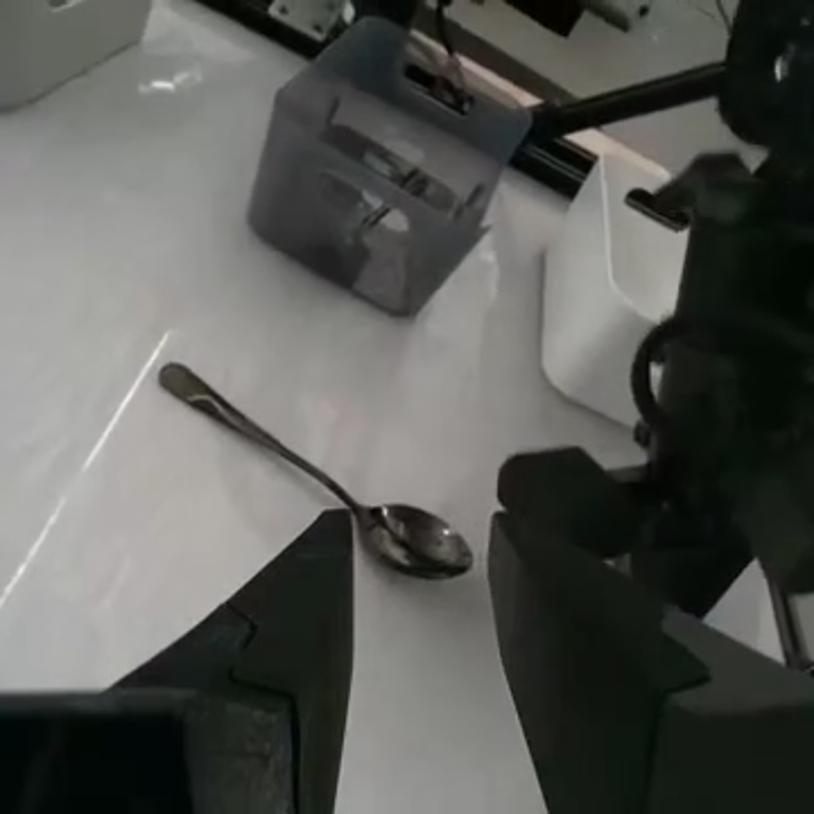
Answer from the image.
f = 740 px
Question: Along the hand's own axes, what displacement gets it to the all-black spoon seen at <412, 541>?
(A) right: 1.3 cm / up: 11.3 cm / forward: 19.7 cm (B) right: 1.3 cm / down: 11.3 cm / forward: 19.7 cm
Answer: B

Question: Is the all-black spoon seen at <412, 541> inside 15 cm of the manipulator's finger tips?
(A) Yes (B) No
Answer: B

